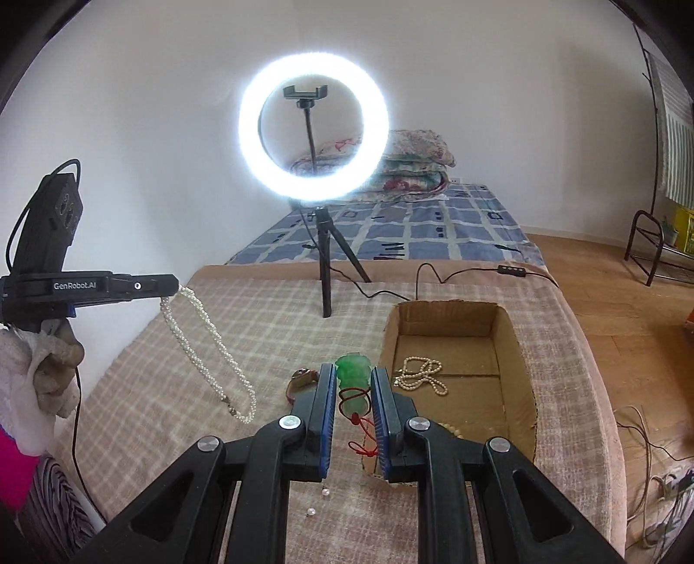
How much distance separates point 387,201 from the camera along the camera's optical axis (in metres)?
1.14

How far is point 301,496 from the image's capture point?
0.24 m

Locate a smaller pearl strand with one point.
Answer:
(420, 375)

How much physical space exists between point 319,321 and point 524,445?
0.39m

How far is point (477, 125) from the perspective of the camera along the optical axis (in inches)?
46.22

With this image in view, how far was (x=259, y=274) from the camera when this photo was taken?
68.8cm

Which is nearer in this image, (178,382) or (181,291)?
(181,291)

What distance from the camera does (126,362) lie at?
0.45 m

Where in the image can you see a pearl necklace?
(204, 342)

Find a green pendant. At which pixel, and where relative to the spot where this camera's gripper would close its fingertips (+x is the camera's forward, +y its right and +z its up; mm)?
[355, 379], offset (-15, 1, 2)

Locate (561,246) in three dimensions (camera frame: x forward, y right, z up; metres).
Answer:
(1.262, 1.327, 0.346)

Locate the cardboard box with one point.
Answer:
[518,373]

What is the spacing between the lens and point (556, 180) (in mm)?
1170

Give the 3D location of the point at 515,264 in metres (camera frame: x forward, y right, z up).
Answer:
(0.556, 0.404, 0.091)

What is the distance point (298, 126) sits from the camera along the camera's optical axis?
123.9 cm

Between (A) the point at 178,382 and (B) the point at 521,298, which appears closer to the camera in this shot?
(A) the point at 178,382

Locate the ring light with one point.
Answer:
(312, 126)

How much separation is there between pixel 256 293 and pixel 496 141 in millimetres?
1543

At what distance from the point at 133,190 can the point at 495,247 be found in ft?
3.31

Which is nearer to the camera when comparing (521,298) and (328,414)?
(328,414)

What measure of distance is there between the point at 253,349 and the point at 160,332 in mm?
300

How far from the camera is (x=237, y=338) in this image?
1.583 ft

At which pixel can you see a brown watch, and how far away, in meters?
[301, 379], 0.367 meters
